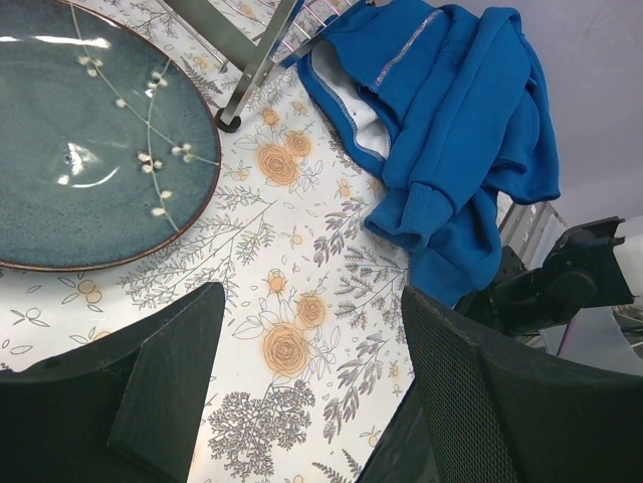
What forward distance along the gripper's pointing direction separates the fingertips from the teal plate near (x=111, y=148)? 15.2 cm
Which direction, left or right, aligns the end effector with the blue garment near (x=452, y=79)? right
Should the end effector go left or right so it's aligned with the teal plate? left
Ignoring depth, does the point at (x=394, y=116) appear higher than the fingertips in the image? yes
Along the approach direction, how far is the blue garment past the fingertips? 36.6 cm
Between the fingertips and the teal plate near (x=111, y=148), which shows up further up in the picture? the teal plate near (x=111, y=148)
